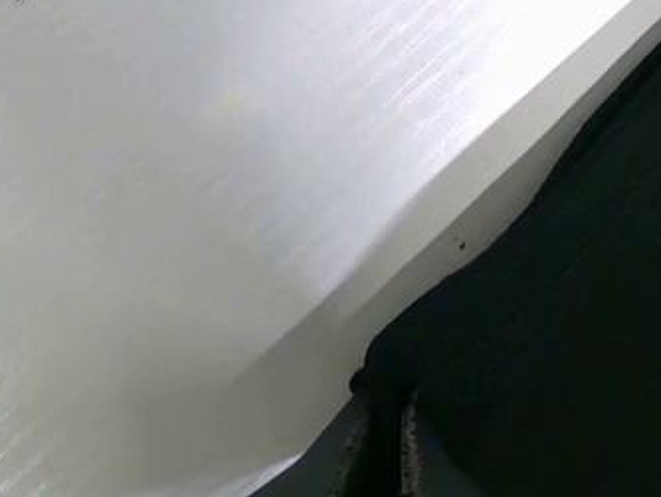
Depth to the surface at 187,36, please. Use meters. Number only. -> 0.124
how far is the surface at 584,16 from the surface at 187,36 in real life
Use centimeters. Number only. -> 7.2
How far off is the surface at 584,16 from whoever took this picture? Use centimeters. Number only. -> 14.4
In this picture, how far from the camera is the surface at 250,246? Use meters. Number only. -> 0.134
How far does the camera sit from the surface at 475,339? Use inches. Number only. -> 6.0
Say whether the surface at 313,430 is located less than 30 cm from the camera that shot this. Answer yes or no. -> Yes.
